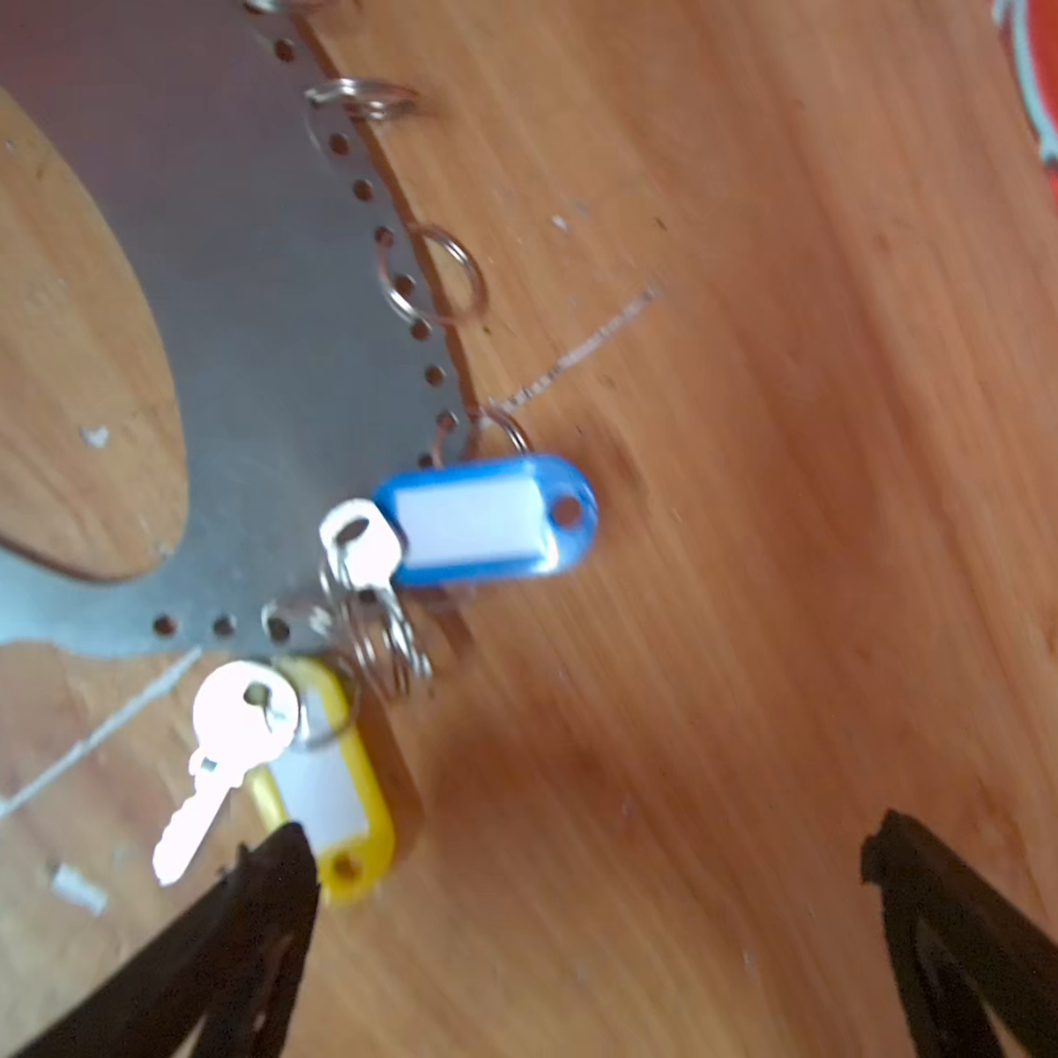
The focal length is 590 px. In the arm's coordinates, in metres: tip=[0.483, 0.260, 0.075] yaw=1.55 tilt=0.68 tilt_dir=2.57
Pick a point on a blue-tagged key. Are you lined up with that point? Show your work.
Blue-tagged key: at (490, 519)
Going straight down, the gripper lands at: (507, 760)
Offset right in the picture ≈ -0.010 m
Offset up in the picture ≈ 0.052 m
Picture right, in the arm's axes = (cos(yaw), sin(yaw)) = (cos(1.55), sin(1.55)) = (0.021, 1.000)
Picture up, in the arm's axes = (-sin(yaw), cos(yaw)) = (-1.000, 0.021)
Move = offset right · picture right + offset up · picture up = -0.010 · (0.021, 1.000) + 0.052 · (-1.000, 0.021) = (-0.052, -0.009) m
New position = tip + move = (0.483, 0.260) + (-0.052, -0.009) = (0.431, 0.251) m
Length of the move = √((-0.052)² + (-0.009)²) = 0.053 m
Lined up (within 0.02 m)? 0.053 ≥ 0.02, so no
